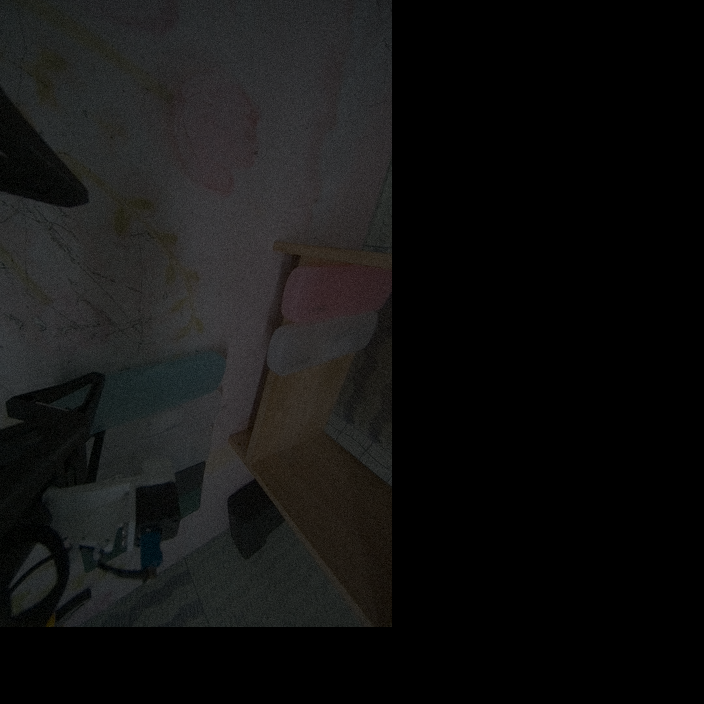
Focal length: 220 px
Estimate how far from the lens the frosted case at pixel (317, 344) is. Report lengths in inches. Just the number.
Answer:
12.9
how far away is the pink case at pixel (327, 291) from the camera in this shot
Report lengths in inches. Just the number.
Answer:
11.6
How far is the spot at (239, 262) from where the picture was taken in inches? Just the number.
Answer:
12.6
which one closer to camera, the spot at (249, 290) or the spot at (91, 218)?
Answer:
spot at (91, 218)
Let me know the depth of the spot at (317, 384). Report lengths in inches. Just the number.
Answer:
16.1
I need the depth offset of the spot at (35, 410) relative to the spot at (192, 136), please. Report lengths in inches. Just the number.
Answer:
-2.5
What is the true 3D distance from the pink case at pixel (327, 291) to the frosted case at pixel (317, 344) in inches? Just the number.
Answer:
3.3
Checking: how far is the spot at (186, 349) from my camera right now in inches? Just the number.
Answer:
12.9
